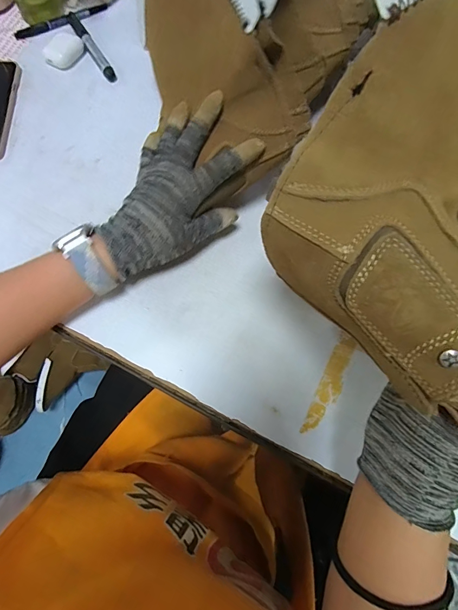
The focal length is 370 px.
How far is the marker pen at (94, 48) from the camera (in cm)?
51.5
